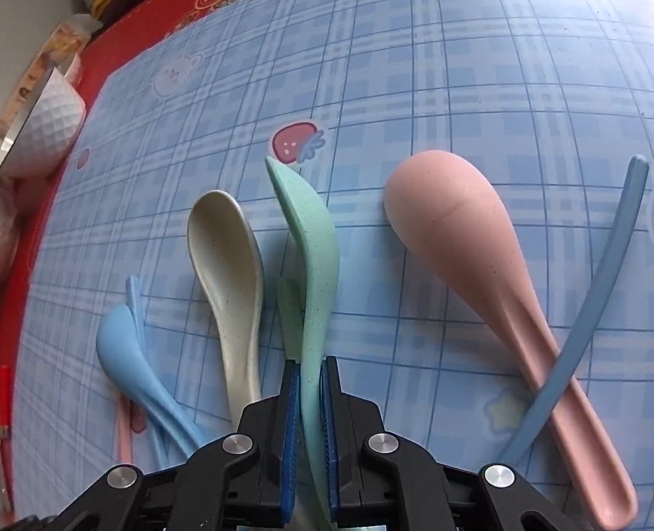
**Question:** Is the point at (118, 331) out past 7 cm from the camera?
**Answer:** Yes

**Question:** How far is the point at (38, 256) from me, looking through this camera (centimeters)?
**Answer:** It's about 29.8 cm away.

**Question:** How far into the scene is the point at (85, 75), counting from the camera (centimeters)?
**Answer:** Looks like 42.9 cm.

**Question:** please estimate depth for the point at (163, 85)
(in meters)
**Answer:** 0.262 m or so.

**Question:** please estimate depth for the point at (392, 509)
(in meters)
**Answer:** 0.062 m from the camera.

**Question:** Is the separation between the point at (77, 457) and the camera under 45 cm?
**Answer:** Yes

